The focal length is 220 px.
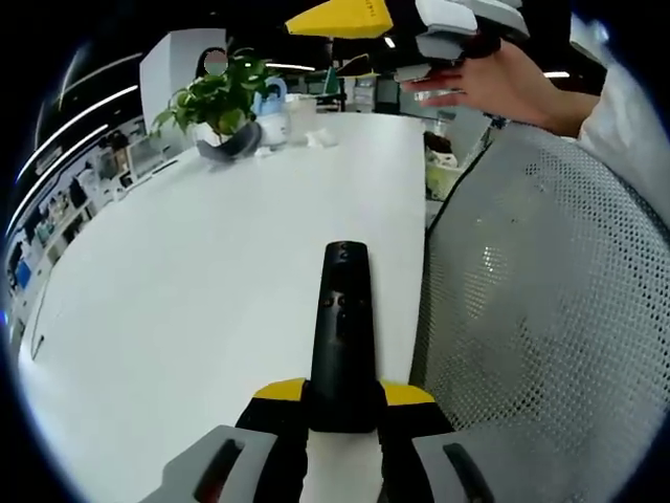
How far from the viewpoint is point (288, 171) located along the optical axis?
1.200 ft

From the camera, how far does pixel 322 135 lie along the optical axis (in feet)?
1.512

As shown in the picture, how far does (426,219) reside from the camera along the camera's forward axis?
25.5cm

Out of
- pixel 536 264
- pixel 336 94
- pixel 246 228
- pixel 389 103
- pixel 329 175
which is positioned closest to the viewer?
pixel 536 264

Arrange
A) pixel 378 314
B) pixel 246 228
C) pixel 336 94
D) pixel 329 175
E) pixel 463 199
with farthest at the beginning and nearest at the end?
1. pixel 336 94
2. pixel 329 175
3. pixel 246 228
4. pixel 463 199
5. pixel 378 314

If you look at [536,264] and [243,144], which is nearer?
[536,264]

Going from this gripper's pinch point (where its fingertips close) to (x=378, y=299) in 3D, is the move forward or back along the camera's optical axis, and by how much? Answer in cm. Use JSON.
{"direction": "forward", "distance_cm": 4.6}

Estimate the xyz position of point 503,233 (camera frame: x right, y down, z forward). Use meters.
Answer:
(0.113, -0.027, 0.130)

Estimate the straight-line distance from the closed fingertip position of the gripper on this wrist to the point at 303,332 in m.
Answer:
0.039

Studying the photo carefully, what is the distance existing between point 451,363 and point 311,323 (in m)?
0.106

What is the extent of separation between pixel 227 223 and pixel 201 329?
0.153 metres

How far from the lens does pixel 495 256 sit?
132 mm

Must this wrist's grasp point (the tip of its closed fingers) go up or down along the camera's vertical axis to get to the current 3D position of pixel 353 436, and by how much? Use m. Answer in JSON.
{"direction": "down", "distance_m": 0.042}

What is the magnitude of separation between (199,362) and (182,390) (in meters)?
0.028

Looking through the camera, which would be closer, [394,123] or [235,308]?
[235,308]

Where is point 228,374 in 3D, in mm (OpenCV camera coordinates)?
(-81, 72, 124)

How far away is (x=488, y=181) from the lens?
0.509 feet

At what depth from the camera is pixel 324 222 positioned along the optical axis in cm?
24.4

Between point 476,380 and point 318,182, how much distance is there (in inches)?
12.63

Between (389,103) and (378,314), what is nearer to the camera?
(378,314)

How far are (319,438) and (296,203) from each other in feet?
0.850

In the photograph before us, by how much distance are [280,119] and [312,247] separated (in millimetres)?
466

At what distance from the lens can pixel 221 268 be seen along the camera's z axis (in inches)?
7.67

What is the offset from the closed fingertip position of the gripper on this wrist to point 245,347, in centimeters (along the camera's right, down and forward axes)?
(-7.0, 0.5, 1.6)

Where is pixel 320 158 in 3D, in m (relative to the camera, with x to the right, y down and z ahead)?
(-0.053, -0.228, 0.412)

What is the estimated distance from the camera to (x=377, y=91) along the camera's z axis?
4.256 meters

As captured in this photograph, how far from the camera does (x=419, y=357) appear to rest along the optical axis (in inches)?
6.27
